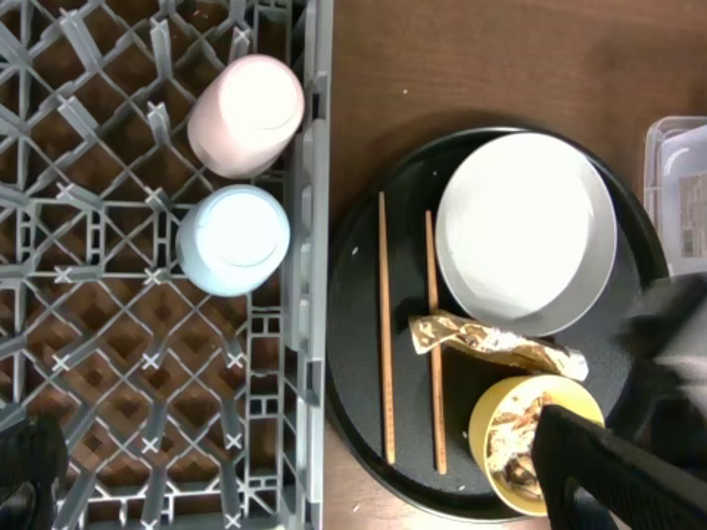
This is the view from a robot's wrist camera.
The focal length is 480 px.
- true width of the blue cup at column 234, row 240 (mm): 75
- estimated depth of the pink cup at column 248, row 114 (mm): 300
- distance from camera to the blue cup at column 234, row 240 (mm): 280
